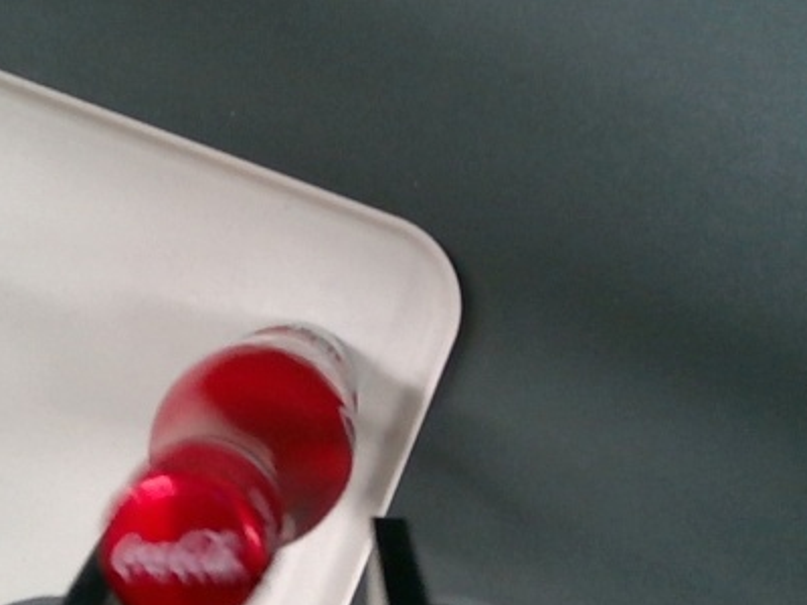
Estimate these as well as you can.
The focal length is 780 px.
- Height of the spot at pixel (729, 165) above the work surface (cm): 0.0
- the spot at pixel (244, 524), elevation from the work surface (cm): 18.5
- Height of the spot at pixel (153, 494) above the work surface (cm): 18.4
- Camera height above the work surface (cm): 30.5
